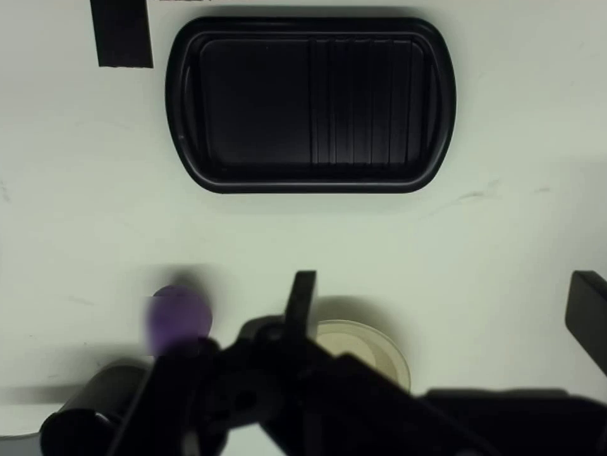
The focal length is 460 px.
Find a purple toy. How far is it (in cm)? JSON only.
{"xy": [179, 314], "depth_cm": 45.4}
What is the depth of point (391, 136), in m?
0.446
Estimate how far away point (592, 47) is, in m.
0.424
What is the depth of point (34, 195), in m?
0.466
